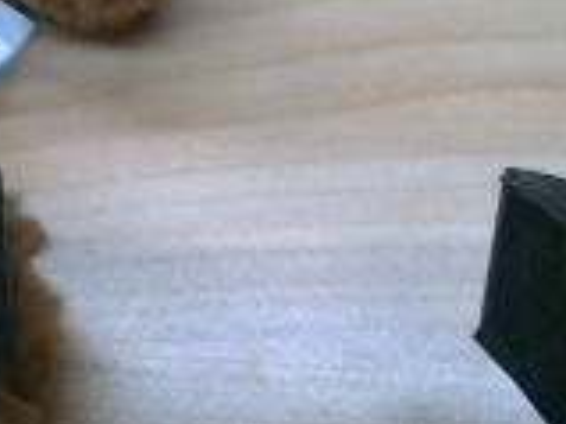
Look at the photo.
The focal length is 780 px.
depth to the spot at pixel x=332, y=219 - 141 mm
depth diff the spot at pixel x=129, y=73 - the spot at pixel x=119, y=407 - 36 mm
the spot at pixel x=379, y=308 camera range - 132 mm
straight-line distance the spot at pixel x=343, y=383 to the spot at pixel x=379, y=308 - 14 mm
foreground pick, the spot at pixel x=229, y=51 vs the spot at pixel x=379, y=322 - The spot at pixel x=379, y=322
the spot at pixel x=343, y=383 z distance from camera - 126 mm
